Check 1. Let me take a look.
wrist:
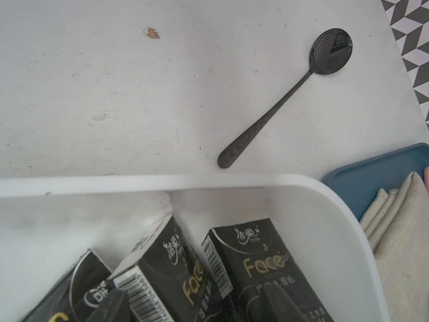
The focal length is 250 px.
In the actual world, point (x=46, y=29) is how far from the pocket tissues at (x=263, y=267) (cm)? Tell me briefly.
Around 18.1 cm, point to point.
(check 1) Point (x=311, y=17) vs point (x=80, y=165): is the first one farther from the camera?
yes
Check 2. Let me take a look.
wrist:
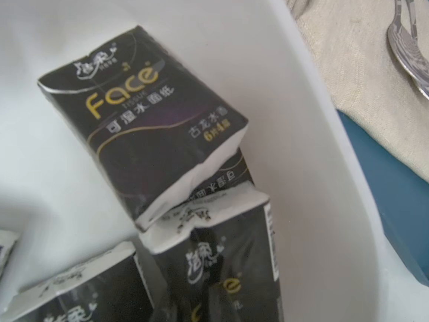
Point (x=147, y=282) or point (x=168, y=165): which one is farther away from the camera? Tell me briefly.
Point (x=147, y=282) is further away.
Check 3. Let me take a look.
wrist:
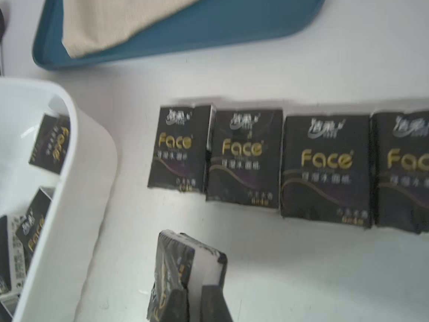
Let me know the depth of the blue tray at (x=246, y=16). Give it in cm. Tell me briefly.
About 20.1 cm.
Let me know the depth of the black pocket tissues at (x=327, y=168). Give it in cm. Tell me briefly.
About 15.5 cm from the camera.
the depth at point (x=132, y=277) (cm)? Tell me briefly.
18.6 cm from the camera.
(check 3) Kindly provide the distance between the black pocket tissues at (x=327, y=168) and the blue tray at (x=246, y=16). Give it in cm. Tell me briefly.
The distance is about 12.6 cm.
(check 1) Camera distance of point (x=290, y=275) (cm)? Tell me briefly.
13.1 cm from the camera.
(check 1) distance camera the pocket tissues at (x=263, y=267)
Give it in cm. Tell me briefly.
Depth: 12.4 cm.
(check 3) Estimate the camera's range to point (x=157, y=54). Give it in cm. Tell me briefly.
21.6 cm from the camera.
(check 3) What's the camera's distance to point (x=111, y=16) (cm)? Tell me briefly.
Maybe 22.4 cm.
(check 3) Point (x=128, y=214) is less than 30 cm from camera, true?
yes
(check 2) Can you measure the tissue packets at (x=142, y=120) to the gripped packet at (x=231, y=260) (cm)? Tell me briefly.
It comes to 5.0 cm.
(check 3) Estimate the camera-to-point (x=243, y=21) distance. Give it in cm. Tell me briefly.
The camera is 20.1 cm from point (x=243, y=21).
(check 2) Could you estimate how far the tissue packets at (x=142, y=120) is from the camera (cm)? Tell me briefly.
That's 7.6 cm.
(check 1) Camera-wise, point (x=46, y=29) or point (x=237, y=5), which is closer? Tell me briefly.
Point (x=46, y=29) is nearer the lens.
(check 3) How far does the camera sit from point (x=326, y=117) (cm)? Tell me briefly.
Depth: 16.1 cm.
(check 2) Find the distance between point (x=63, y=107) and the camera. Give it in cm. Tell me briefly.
7.3 cm.
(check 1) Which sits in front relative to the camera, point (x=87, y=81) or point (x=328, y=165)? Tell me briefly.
The closer one is point (x=87, y=81).
